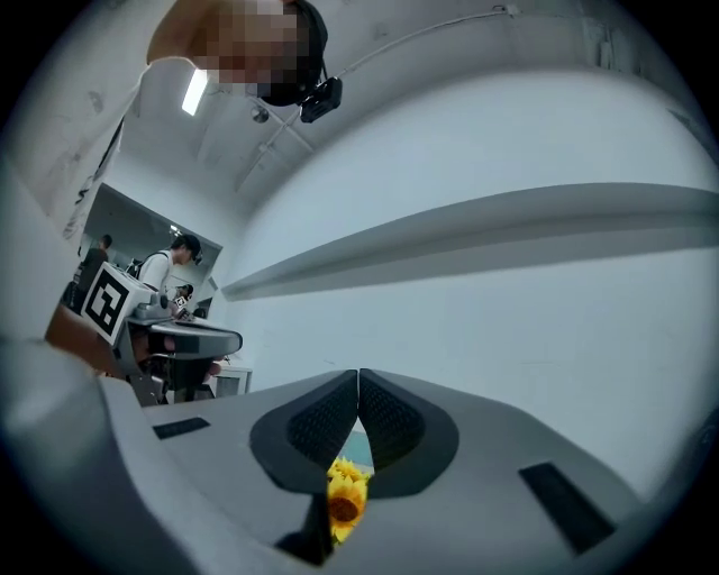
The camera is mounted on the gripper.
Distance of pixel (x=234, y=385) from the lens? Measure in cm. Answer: 101.7
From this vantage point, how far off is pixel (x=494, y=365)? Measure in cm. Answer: 36.8
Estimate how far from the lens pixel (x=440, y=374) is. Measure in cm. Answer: 44.7
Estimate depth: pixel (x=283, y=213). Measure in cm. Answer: 133.9
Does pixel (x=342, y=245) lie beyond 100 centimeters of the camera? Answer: no
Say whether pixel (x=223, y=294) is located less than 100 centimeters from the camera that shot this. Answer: no
